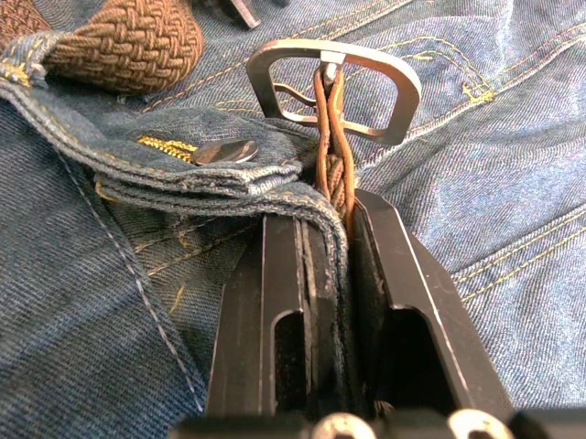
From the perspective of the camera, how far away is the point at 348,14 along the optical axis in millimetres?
145

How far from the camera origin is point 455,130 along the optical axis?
0.408ft

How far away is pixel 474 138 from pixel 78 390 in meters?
0.129

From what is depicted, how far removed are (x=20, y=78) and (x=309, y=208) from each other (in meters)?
0.073

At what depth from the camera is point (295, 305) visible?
0.058 m

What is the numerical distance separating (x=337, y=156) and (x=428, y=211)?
0.117ft

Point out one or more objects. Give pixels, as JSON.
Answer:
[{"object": "silver buckle", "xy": [274, 73]}]

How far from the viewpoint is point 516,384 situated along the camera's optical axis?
3.44 inches

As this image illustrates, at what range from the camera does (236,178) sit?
0.234ft

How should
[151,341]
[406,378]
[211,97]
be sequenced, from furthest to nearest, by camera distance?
[211,97]
[151,341]
[406,378]

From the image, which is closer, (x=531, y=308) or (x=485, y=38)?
(x=531, y=308)

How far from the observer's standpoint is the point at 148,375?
0.078 meters

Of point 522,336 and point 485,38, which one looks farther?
point 485,38

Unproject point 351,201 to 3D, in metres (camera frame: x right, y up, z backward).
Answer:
(0.013, 0.003, -0.078)

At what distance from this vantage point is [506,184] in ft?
0.364

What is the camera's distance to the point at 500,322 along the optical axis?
0.093 m

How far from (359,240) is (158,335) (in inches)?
1.98

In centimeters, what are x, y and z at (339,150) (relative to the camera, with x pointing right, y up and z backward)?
(1.1, 1.5, -8.3)
